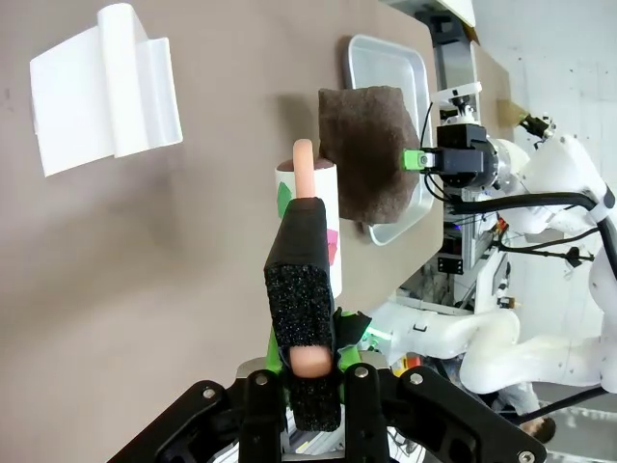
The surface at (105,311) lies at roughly 0.281 meters from the camera.
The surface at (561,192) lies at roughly 0.399 meters from the camera.
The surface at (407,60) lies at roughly 0.651 meters from the camera.
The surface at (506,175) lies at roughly 0.461 meters from the camera.
